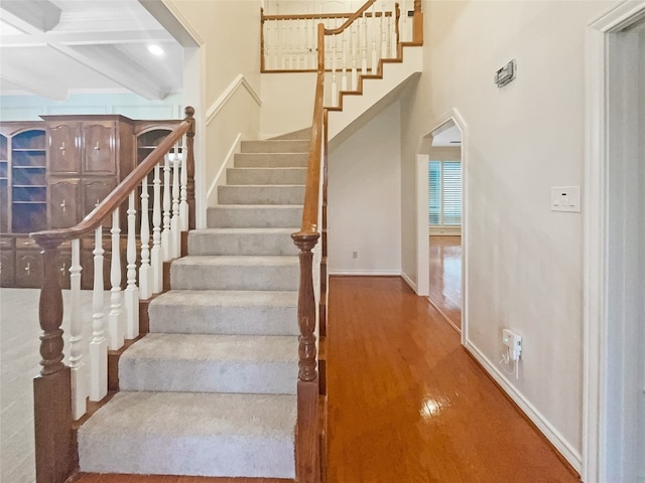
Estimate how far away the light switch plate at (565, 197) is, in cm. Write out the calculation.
Opposite edges: (550, 199), (581, 199)
Actual size ≈ 14.5 cm
Size in the image = 581 - 550 = 31 px
Focal length ≈ 350 px
Depth = focal length × actual size / size in the image = 350 × 14.5 / 31 = 163.7 cm
